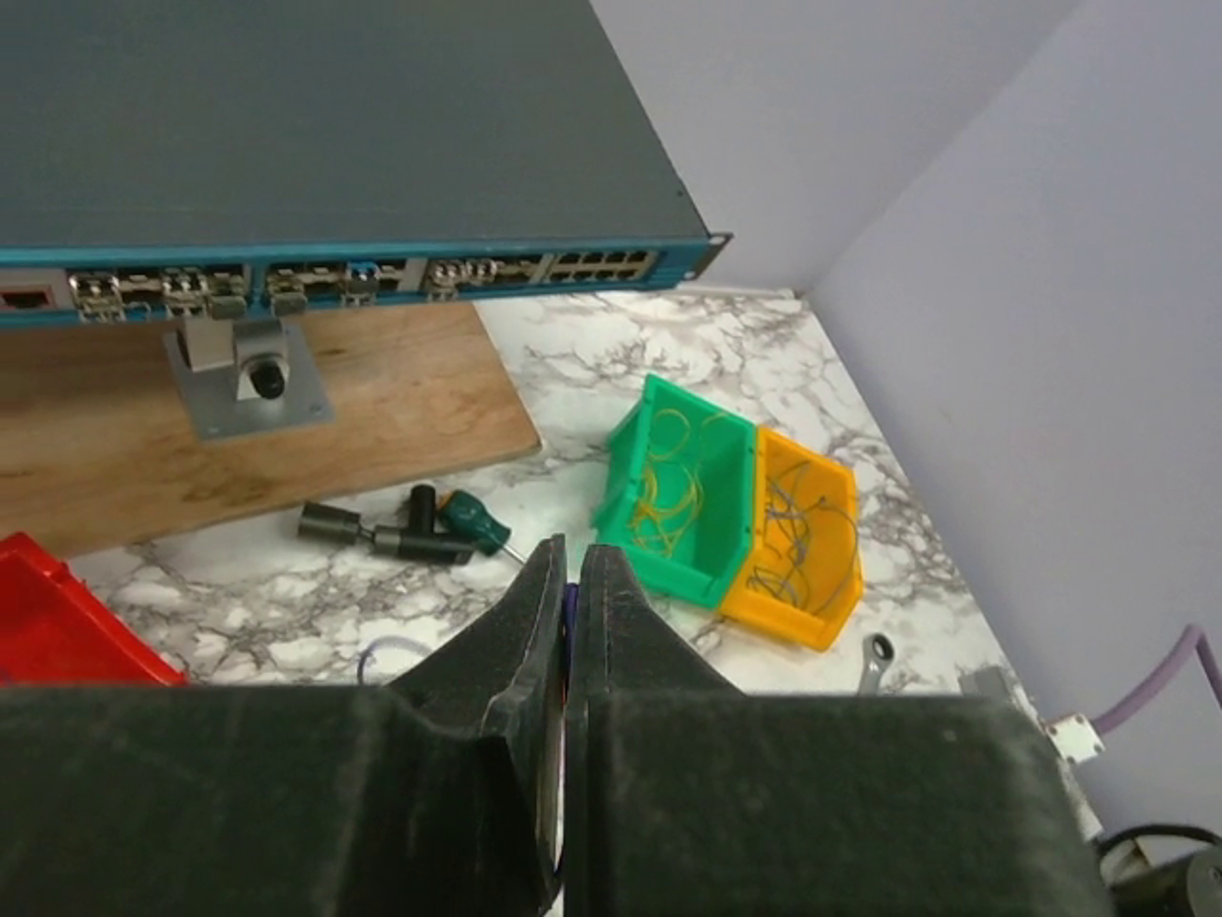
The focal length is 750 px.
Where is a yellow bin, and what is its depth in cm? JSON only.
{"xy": [799, 587], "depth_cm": 72.5}
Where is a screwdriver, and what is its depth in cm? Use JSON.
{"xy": [461, 511], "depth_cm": 58.2}
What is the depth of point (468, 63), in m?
0.383
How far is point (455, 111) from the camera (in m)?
0.363
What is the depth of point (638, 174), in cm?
40.5
